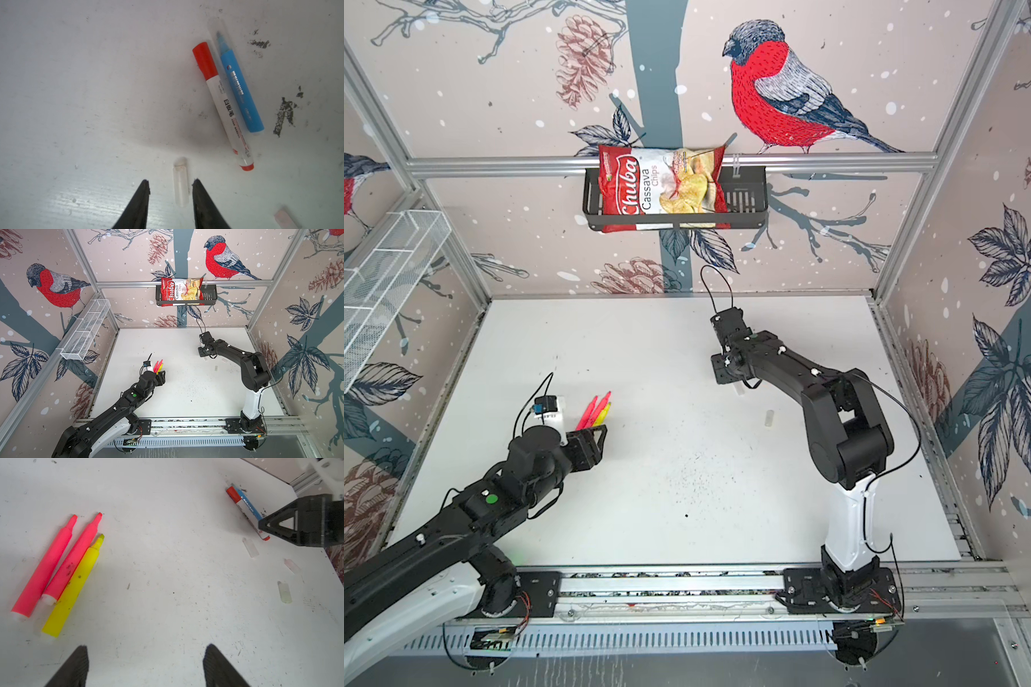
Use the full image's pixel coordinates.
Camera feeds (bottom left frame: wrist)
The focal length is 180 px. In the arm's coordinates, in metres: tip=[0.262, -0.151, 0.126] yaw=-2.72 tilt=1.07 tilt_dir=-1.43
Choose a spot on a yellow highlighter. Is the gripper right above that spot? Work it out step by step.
Yellow highlighter: pixel (72, 586)
Spot straight below the gripper: (90, 659)
Offset right in the picture: about -0.031 m
Offset up in the picture: about 0.060 m
Picture right, in the arm's axes = (cos(yaw), sin(yaw)) = (cos(-2.72), sin(-2.72)) = (-0.912, -0.409)
Picture up, in the arm's axes = (-sin(yaw), cos(yaw)) = (0.409, -0.912)
Move = offset right * picture right + offset up * picture up = -0.031 * (-0.912, -0.409) + 0.060 * (0.409, -0.912) = (0.053, -0.042) m
New position = tip + move = (0.262, -0.151) + (0.053, -0.042) = (0.315, -0.193) m
Distance to move = sqrt(0.053^2 + (-0.042)^2) = 0.068 m
Lined up (within 0.02 m)? 0.068 >= 0.02, so no
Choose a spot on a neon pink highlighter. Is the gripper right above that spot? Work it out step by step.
Neon pink highlighter: pixel (46, 569)
Spot straight below the gripper: (90, 659)
Offset right in the picture: about -0.059 m
Offset up in the picture: about 0.072 m
Picture right, in the arm's axes = (cos(yaw), sin(yaw)) = (cos(-2.72), sin(-2.72)) = (-0.912, -0.409)
Picture up, in the arm's axes = (-sin(yaw), cos(yaw)) = (0.409, -0.912)
Move = offset right * picture right + offset up * picture up = -0.059 * (-0.912, -0.409) + 0.072 * (0.409, -0.912) = (0.083, -0.042) m
New position = tip + move = (0.262, -0.151) + (0.083, -0.042) = (0.345, -0.193) m
Distance to move = sqrt(0.083^2 + (-0.042)^2) = 0.093 m
Lined up (within 0.02 m)? 0.093 >= 0.02, so no
